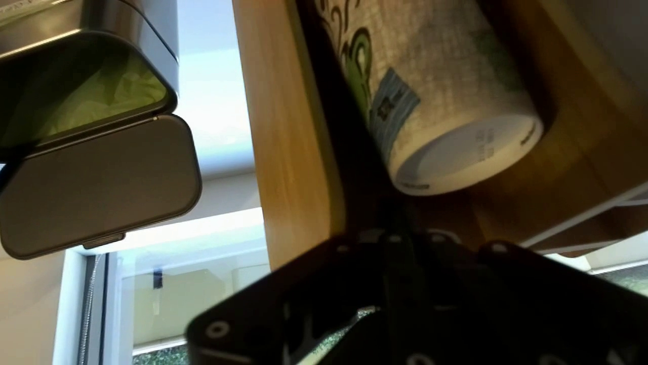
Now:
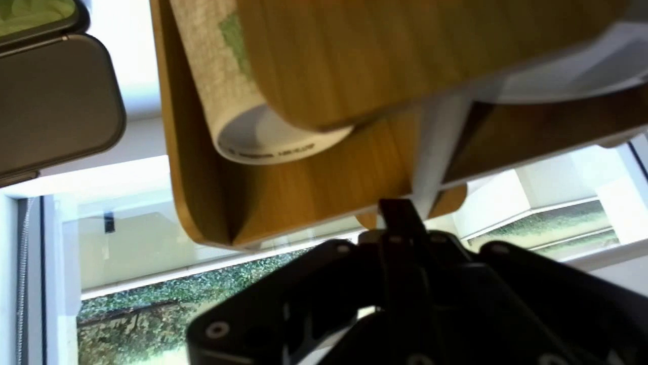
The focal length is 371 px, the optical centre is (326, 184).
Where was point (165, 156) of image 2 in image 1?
[220, 215]
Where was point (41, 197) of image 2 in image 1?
[107, 254]
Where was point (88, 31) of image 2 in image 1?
[174, 112]
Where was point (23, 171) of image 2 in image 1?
[110, 233]
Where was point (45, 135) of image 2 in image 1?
[133, 201]
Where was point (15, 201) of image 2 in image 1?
[85, 257]
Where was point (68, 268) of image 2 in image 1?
[123, 324]
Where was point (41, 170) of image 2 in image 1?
[127, 232]
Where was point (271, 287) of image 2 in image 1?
on the gripper
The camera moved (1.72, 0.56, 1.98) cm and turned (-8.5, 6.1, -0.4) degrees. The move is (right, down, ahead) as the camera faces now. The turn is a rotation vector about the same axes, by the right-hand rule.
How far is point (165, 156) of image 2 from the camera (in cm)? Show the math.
In image 1: (220, 215)
Lens distortion: small
Without the rotation = (220, 215) rotated by (8.5, -6.1, 0.4) degrees = (176, 159)
Shift in x = 176 − 165 = 11 px
Pixels from centre = 176 − 326 = -150 px
Depth = (focal length × move right − pixels from centre × move ahead) / shift = (371 × 1.72 − (-150) × 1.98) / 11 = (638.12 − (-297)) / 11 = 935.12 / 11 = 85.0 cm
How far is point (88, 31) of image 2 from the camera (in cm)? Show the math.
In image 1: (174, 112)
Lens distortion: small
Without the rotation = (174, 112) rotated by (8.5, -6.1, 0.4) degrees = (118, 46)
Shift in x = 118 − 88 = 30 px
Pixels from centre = 118 − 326 = -208 px
Depth = (focal length × move right − pixels from centre × move ahead) / shift = (371 × 1.72 − (-208) × 1.98) / 30 = (638.12 − (-411.84)) / 30 = 1049.96 / 30 = 35.0 cm
